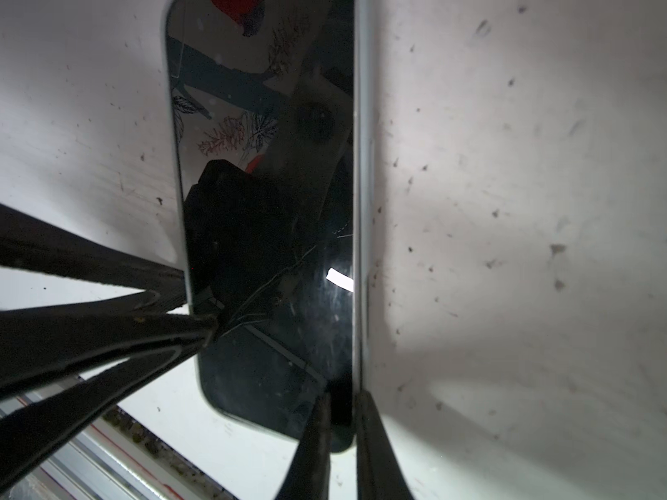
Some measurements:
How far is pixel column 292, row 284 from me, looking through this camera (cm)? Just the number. 9.9
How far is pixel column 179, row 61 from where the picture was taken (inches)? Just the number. 3.8
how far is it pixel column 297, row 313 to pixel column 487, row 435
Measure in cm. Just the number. 7.5
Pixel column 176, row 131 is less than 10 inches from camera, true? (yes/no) yes
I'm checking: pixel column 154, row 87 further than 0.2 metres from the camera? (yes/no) no
